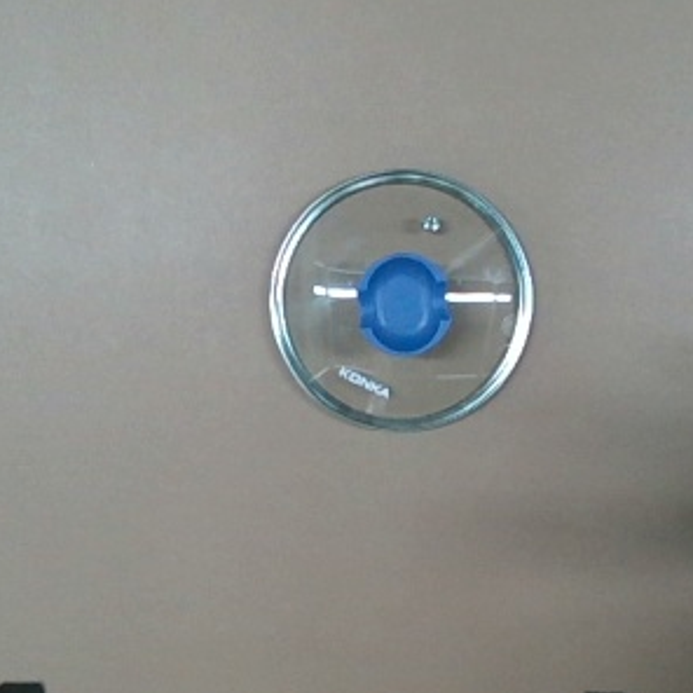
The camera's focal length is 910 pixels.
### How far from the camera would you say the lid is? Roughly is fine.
55 cm

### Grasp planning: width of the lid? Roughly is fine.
17 cm

